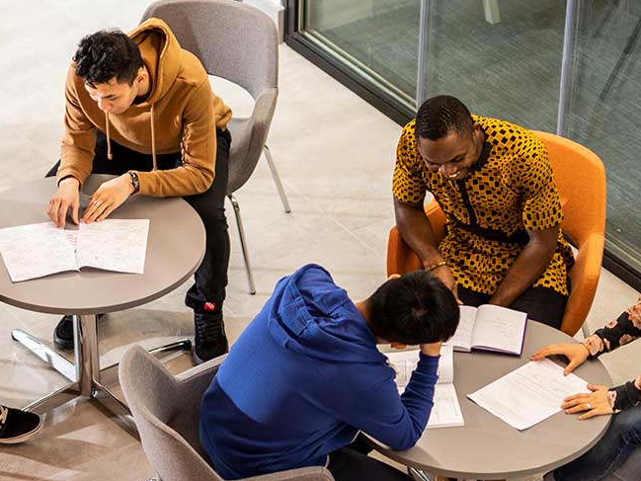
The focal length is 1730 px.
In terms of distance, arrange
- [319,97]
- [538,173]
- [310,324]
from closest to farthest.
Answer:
[310,324] < [538,173] < [319,97]

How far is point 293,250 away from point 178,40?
42.7 inches

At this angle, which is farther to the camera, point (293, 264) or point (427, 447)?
point (293, 264)

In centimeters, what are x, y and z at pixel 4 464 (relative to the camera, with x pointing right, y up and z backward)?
(-111, -80, -604)

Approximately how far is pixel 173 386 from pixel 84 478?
959 mm

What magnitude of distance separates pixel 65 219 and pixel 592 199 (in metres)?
1.78

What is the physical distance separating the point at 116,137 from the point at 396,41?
228 cm

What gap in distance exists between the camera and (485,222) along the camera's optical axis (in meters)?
5.82

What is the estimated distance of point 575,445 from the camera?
16.6ft

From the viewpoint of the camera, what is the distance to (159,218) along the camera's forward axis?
5.96 m

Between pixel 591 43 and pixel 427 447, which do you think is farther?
pixel 591 43

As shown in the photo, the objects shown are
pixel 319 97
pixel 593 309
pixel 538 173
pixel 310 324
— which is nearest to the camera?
pixel 310 324

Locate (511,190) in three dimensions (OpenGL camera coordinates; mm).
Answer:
(603, 162, -5714)

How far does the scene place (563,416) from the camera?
5180 millimetres

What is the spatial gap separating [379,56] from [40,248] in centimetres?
294

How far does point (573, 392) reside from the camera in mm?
5229

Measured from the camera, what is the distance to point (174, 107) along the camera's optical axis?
20.1 feet

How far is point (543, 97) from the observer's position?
7447 millimetres

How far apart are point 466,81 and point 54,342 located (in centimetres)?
230

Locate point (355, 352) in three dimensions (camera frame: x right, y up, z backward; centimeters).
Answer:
(9, -30, -473)

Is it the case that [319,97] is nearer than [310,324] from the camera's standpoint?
No

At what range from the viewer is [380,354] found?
4.84m

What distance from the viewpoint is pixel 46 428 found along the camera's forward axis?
20.4 ft
